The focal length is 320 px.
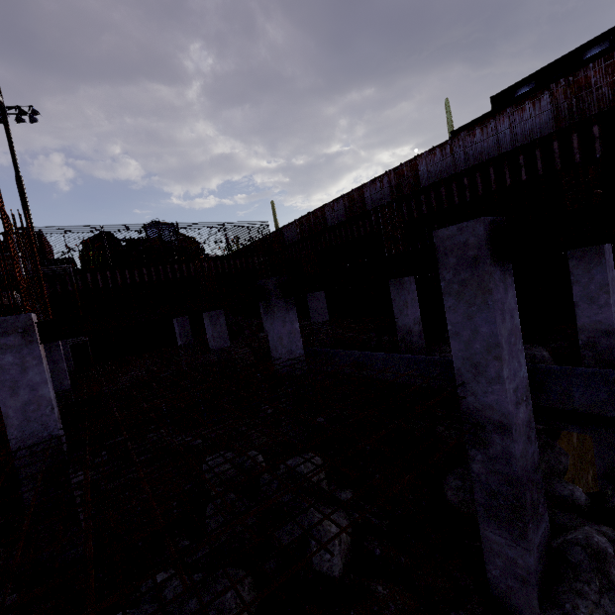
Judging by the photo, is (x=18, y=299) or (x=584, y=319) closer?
(x=584, y=319)

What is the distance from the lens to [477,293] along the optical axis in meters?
3.73

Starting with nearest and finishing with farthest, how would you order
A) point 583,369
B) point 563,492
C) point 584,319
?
point 583,369, point 563,492, point 584,319

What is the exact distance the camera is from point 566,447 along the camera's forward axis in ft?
39.4

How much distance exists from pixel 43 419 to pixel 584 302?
10614 mm

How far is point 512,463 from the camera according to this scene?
376cm

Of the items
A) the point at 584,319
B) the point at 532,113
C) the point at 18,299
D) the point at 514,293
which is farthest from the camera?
the point at 532,113

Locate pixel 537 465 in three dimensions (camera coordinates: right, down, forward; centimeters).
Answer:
(293, 202, 402)

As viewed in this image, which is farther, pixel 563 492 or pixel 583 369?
pixel 563 492

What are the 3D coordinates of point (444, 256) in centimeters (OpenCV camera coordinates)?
(173, -63, 399)

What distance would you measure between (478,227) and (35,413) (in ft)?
22.8

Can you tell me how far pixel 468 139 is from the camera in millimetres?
14757

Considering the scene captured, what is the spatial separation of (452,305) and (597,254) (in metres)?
5.03

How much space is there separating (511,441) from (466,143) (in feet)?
50.5

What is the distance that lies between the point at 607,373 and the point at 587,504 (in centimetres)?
231

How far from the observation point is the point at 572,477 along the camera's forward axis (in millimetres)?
11860

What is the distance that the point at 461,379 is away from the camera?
410 cm

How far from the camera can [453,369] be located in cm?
643

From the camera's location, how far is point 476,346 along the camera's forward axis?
385 cm

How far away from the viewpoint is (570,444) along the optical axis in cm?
1188

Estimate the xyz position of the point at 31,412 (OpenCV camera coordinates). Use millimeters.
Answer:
(-4379, 1668, 5037)

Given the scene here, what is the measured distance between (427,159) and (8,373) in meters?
18.2

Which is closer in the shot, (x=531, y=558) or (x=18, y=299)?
(x=531, y=558)
